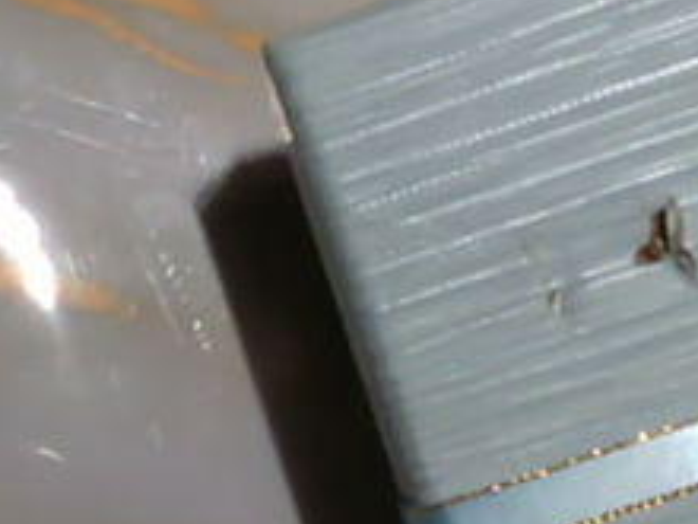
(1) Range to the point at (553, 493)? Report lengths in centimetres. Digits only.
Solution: 21.1
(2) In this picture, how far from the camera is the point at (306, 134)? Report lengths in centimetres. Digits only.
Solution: 21.5
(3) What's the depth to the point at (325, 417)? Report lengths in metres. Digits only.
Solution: 0.277
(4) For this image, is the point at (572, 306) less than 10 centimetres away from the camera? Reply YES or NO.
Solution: NO
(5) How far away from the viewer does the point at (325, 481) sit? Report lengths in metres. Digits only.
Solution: 0.276
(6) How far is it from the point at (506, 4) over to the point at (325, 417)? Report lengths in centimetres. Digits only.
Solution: 9.6
